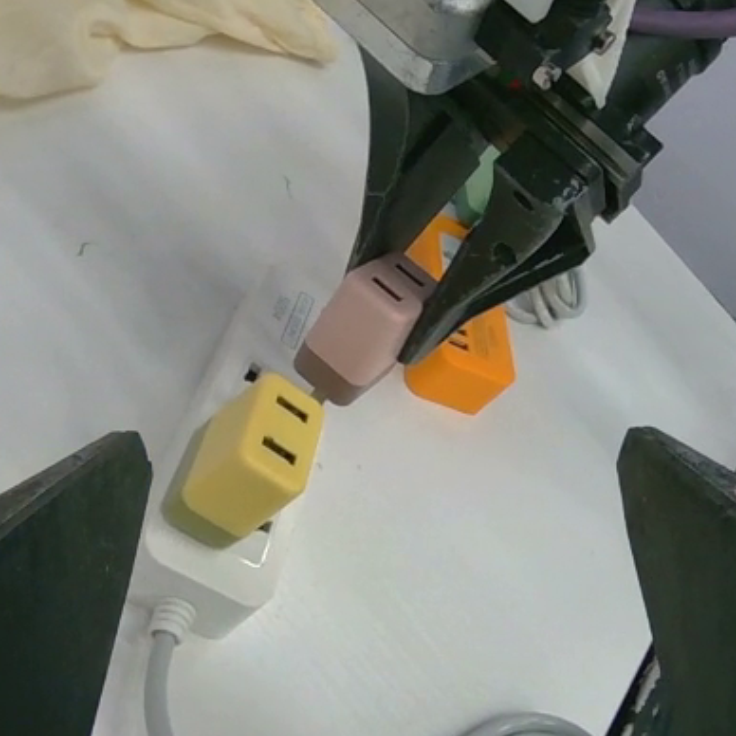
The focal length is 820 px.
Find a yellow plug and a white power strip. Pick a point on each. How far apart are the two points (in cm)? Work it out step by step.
Yellow plug: pixel (243, 482), depth ≈ 24.3 cm
White power strip: pixel (222, 579), depth ≈ 26.5 cm
Offset across the image ≈ 3.7 cm
Depth offset = 26.5 - 24.3 = 2.2 cm
Total distance = sqrt(offset across the image^2 + depth offset^2) = sqrt(3.7^2 + 2.2^2) = 4.3 cm
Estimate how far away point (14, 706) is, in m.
0.095
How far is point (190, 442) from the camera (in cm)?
28.5
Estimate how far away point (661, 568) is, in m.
0.127
